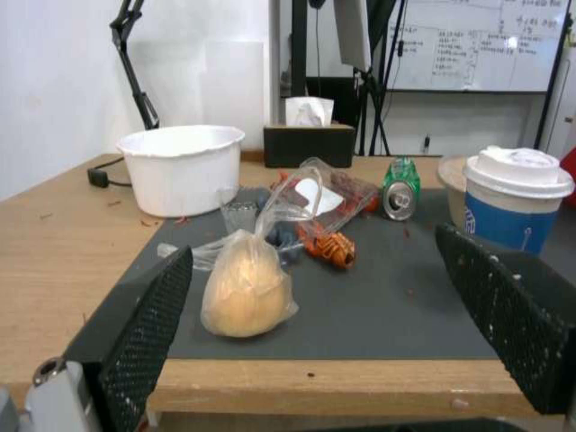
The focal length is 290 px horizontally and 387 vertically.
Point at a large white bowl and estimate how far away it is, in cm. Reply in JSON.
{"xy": [179, 164], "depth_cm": 46.5}
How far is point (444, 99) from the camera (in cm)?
267.2
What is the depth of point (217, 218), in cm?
51.1
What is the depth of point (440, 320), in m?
0.308
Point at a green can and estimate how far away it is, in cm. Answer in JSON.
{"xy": [401, 188], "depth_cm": 49.0}
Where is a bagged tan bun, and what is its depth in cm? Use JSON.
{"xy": [245, 294], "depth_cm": 26.5}
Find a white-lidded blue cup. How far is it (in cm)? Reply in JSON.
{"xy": [516, 197], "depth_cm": 26.4}
